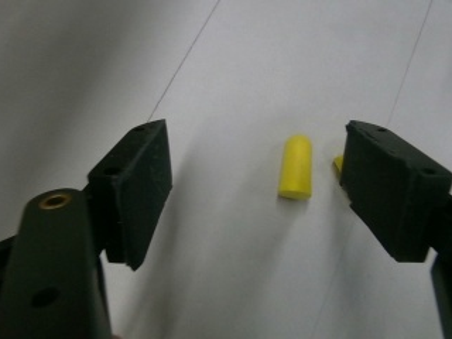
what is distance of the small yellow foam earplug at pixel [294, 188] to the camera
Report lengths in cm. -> 11.0 centimeters
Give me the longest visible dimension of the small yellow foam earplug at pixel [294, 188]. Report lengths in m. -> 0.023 meters
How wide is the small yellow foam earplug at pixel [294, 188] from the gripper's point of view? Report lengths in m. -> 0.011 meters
